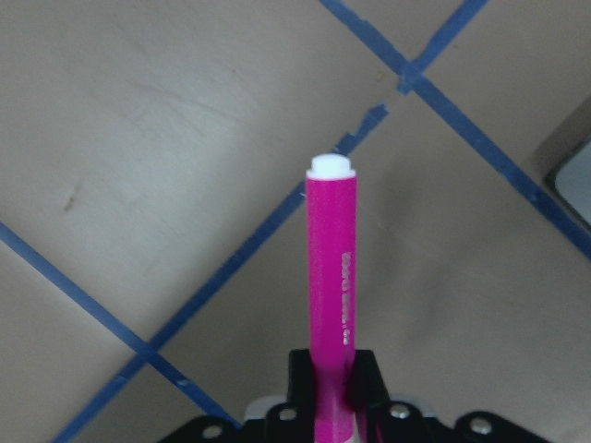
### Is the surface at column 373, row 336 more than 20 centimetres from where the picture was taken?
Yes.

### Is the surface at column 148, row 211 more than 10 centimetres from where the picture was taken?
Yes.

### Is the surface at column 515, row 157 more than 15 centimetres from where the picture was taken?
Yes.

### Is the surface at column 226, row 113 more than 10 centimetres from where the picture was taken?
Yes.

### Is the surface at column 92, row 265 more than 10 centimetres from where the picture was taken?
Yes.

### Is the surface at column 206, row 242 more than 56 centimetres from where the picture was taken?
No.

